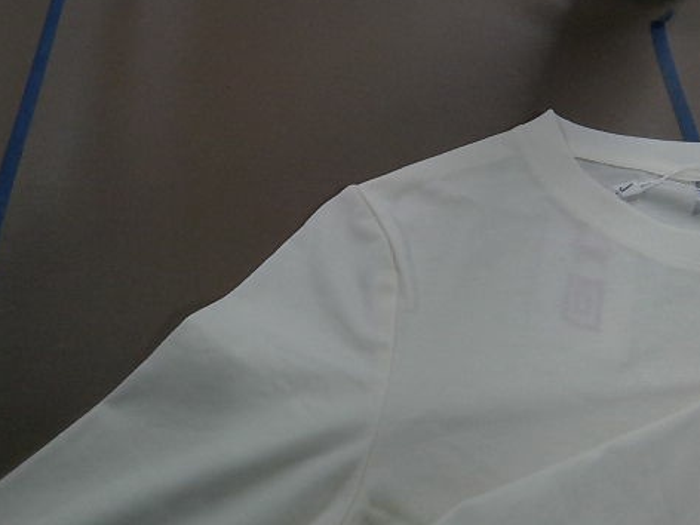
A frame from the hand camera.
The range from the camera to pixel (104, 411) is 13 inches.
The camera's distance to pixel (460, 67) comes out to 17 inches.
The distance from the camera to pixel (61, 11) minus the distance to pixel (451, 279) comes out to 3 inches.
Pixel (608, 95) is at a depth of 17 inches.
The vector from pixel (460, 67) to pixel (61, 11) has a length of 11 inches.
Taking depth into account, pixel (451, 279) and pixel (169, 368) are 6 inches apart.
The camera's distance to pixel (174, 267) comes out to 14 inches.
The range from the camera to pixel (169, 368) is 13 inches.
